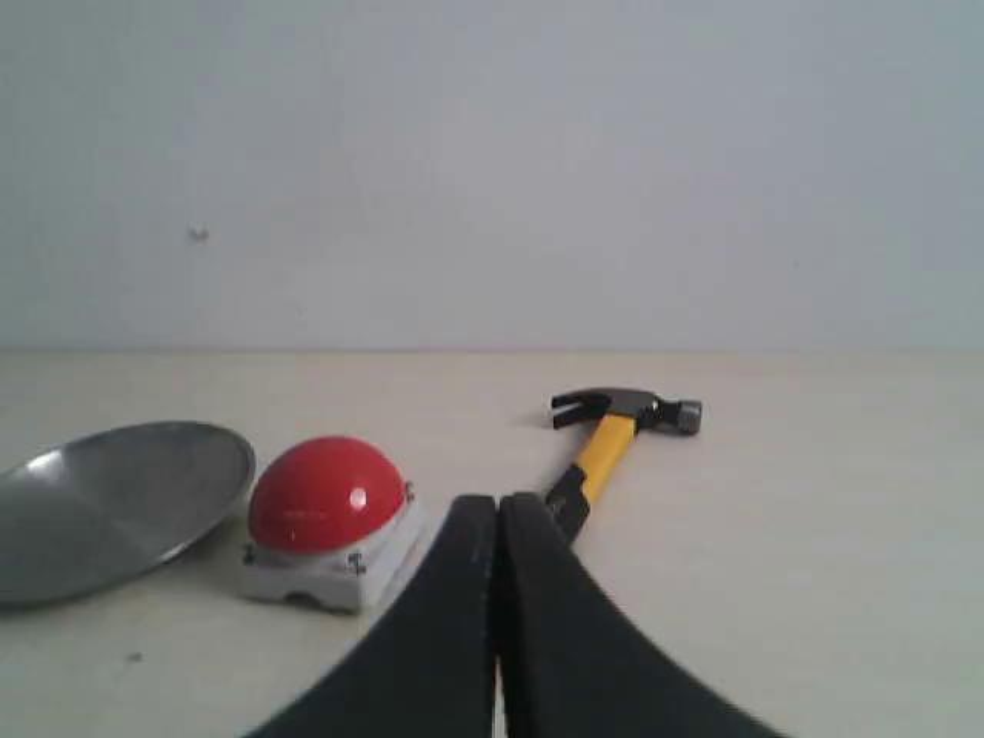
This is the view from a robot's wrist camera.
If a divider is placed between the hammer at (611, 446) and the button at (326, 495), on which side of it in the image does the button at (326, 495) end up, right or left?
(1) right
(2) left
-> 2
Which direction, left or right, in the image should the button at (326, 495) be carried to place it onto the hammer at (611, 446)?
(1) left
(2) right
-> 2
